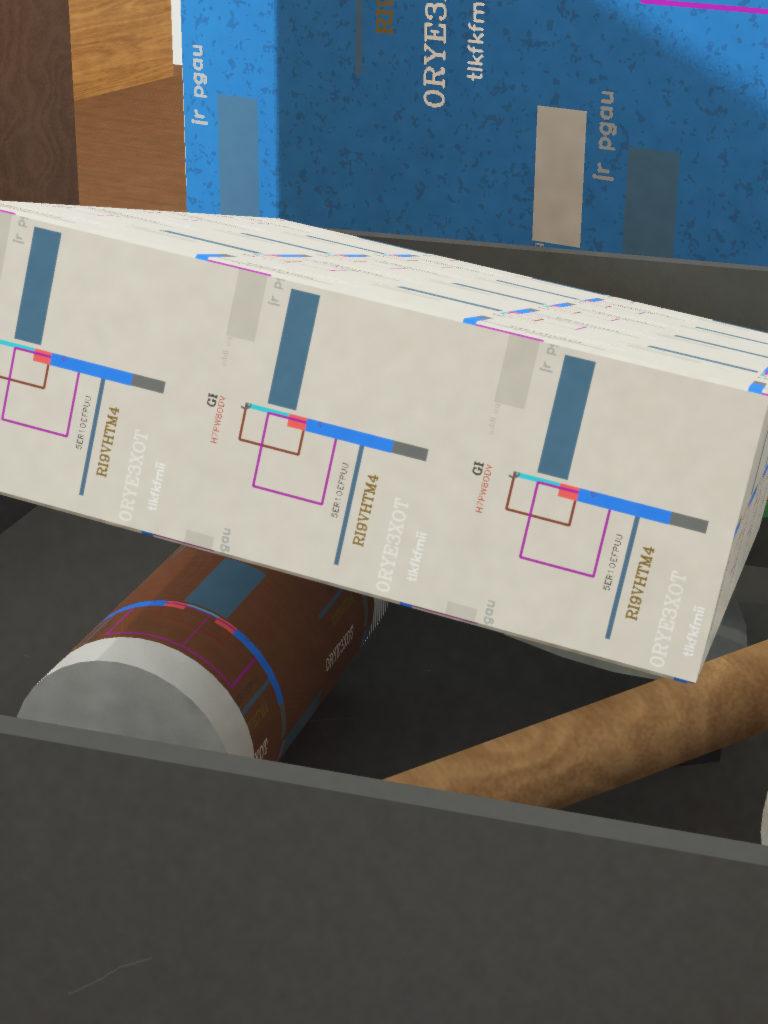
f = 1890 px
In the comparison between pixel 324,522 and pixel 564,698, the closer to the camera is pixel 324,522.
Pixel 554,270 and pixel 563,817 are 40 centimetres apart.
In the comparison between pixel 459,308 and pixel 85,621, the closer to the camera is pixel 459,308.
